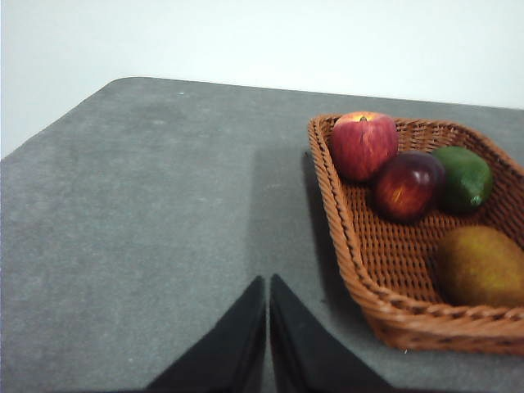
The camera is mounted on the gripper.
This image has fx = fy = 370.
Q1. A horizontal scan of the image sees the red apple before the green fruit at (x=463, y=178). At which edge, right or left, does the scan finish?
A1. right

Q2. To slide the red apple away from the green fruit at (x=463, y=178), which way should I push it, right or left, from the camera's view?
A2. left

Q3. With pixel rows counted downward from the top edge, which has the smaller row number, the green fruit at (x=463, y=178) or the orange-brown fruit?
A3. the green fruit

